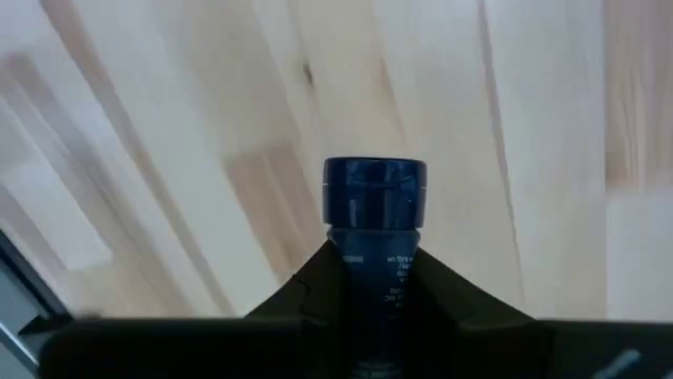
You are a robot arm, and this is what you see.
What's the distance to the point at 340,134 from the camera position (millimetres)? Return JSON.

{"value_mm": 160}

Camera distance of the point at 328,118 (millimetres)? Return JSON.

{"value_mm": 158}

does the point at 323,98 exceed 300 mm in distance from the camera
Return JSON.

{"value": false}

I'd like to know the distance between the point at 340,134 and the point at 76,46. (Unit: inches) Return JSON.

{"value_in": 4.9}

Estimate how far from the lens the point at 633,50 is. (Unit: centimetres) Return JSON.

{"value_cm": 13.8}

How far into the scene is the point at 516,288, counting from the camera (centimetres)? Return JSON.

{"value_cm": 19.0}

